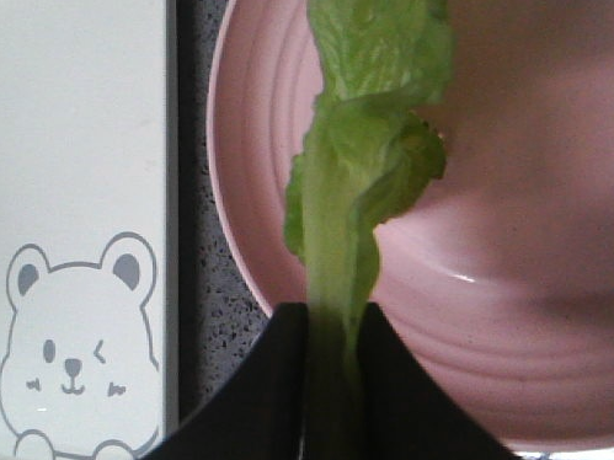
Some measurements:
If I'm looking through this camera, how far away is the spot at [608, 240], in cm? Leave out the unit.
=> 16.0
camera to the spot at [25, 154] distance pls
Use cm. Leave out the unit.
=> 31.4
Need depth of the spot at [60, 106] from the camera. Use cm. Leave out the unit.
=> 29.9
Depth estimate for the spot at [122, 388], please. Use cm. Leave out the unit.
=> 26.4
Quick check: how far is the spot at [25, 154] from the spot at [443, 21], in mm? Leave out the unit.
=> 266
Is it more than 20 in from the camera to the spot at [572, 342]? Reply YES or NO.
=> NO
